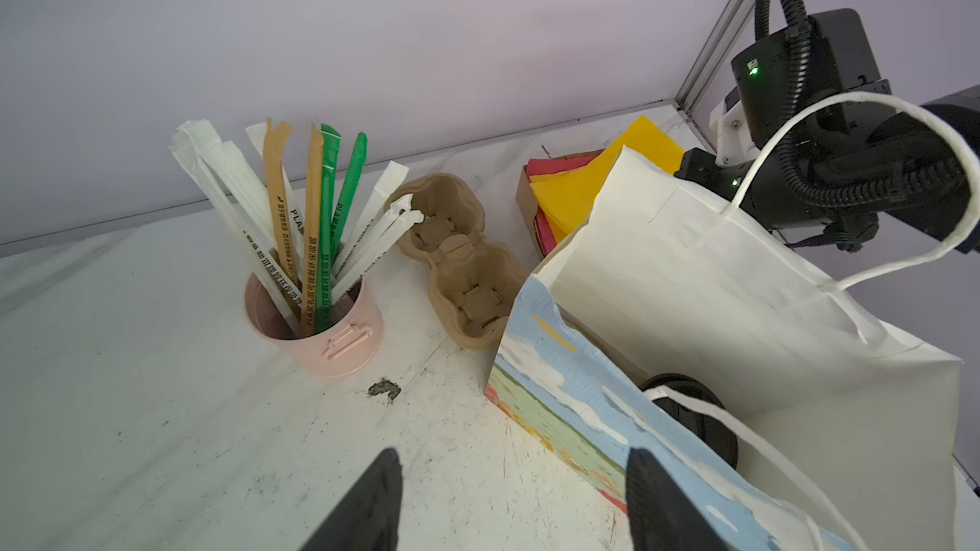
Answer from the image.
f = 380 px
left or right the pulp carrier near 456,271 = Left.
range to the pulp carrier near 456,271 = 425 millimetres.
the paper bag near 574,425 lateral offset from jaws = Right by 43 millimetres.
the paper bag near 574,425 range from camera = 283 millimetres.
